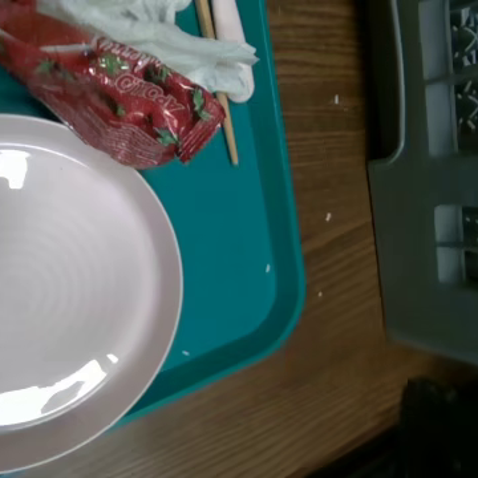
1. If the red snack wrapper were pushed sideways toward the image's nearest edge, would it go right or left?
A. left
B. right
A. left
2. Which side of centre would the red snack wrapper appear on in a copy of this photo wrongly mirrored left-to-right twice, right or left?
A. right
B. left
B. left
